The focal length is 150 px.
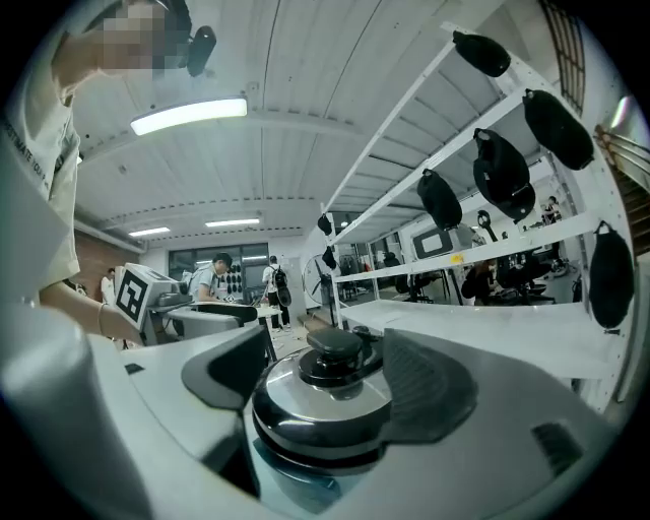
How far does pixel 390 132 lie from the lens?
775mm

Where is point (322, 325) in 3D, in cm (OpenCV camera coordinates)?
(1.3, 145.2, 302.0)

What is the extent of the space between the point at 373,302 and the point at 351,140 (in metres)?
2.241

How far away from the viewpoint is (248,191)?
2752mm

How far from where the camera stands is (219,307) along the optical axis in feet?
0.733

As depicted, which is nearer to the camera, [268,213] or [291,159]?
[291,159]

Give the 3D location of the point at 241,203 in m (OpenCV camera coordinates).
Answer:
(-1.764, -1.137, 3.054)

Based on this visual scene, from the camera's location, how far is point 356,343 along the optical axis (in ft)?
0.582

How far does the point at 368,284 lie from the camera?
18.075 ft

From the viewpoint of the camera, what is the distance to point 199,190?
2308mm

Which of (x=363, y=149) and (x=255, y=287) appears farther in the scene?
(x=255, y=287)

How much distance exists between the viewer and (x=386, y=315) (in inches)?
46.85

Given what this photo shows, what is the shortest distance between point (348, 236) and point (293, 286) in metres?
3.303

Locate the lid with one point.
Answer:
[316, 409]

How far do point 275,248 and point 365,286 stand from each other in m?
3.446

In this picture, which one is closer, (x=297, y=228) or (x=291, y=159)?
(x=291, y=159)

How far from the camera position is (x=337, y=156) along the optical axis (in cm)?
223.9

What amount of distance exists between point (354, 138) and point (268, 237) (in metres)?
4.075
